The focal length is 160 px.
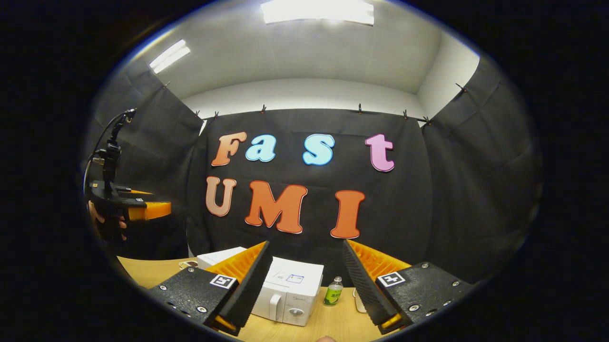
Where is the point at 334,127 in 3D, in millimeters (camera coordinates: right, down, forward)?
(181, -346, 907)

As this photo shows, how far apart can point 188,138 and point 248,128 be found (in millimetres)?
636

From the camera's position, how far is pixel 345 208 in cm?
74.1

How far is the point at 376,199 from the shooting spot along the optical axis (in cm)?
72.4

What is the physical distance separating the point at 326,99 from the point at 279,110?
0.883m

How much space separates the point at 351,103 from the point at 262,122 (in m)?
1.146

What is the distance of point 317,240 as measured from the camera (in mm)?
715

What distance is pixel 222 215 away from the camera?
33.28 inches

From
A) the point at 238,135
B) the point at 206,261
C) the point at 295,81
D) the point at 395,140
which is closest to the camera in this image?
the point at 206,261

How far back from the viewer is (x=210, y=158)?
1.017 meters

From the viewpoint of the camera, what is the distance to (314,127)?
931mm

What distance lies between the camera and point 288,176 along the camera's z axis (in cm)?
84.5

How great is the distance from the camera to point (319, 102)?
63.32 inches

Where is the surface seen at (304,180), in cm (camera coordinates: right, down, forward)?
(-0.8, 3.0, 82.2)

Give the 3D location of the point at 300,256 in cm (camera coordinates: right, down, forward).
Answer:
(-2.5, 49.2, 70.0)

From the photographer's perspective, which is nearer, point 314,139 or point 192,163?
point 314,139

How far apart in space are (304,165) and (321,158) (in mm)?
106

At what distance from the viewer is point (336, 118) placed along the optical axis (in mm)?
933

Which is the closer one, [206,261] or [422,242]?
[206,261]

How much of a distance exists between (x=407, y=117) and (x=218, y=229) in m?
1.609

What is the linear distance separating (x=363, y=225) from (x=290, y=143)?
0.684 meters

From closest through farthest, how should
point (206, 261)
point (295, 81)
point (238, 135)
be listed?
point (206, 261) → point (238, 135) → point (295, 81)
